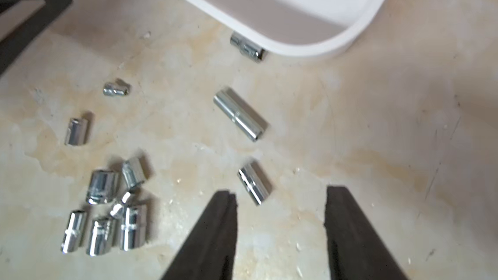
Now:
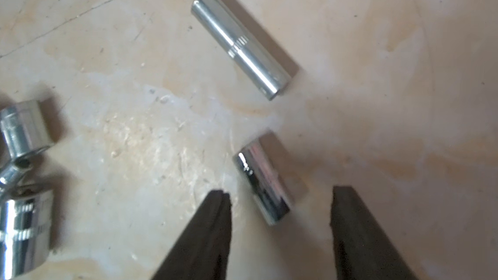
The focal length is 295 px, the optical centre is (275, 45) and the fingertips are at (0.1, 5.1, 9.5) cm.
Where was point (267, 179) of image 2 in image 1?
[255, 184]
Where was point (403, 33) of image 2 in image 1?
[317, 100]
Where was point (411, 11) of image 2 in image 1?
[320, 88]
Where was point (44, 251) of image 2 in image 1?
[143, 239]
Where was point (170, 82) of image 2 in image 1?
[204, 139]
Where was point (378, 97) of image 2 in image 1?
[308, 134]
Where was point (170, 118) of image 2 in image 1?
[205, 159]
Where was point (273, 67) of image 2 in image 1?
[254, 125]
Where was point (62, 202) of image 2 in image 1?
[151, 213]
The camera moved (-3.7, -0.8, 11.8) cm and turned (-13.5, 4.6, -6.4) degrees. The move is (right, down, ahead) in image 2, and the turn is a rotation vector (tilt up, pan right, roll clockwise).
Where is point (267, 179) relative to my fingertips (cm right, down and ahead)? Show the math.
Same point in image 1: (255, 184)
Lens distortion: small, but non-square pixels can throw off triangulation
Depth ≈ 11.0 cm
Right of the camera ≈ -0.3 cm
Down from the camera ≈ 4.7 cm
From the fingertips = (right, down, depth) - fingertips = (-0.3, 4.7, 11.0) - (0.1, 5.1, 9.5) = (-0.4, -0.4, 1.5) cm
Between the fingers? maybe
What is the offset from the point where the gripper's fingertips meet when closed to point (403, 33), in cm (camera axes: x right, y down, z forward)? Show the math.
Same point in image 1: (317, 100)
Lens distortion: small
Without the rotation = (317, 100) rotated by (13.5, -4.6, 6.4) degrees = (290, 33)
Disparity in x = 290 - 403 = -113 px
Pixels from centre = 290 - 275 = 15 px
Depth = (focal length · move right - pixels from centre · move ahead) / disparity = (295 · (-3.7) - 15 · 11.8) / (-113) = (-1091.5 - 177) / (-113) = -1268.5 / (-113) = 11.2 cm
Right of the camera = (x - centre x) · depth / focal length = (403 - 275) · 11.2 / 295 = 4.9 cm
Down from the camera = (y - centre y) · depth / focal length = (33 - 45) · 11.2 / 295 = -0.5 cm
From the fingertips = (right, down, depth) - fingertips = (4.9, -0.5, 11.2) - (0.1, 5.1, 9.5) = (4.8, -5.6, 1.7) cm
Between the fingers? no
